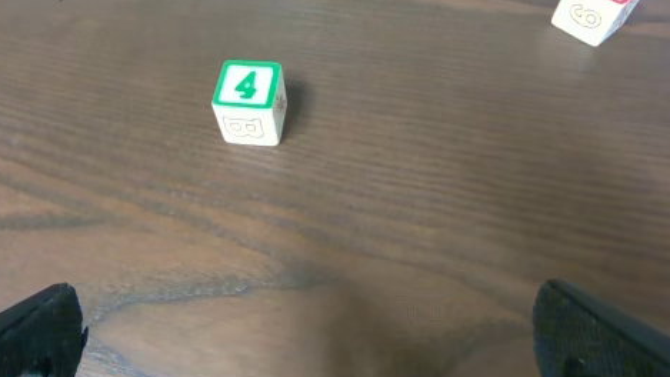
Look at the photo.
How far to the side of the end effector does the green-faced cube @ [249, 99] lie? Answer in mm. 25 millimeters to the left, approximately.
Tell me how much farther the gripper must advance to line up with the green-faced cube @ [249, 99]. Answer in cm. Estimated 13.6 centimeters.
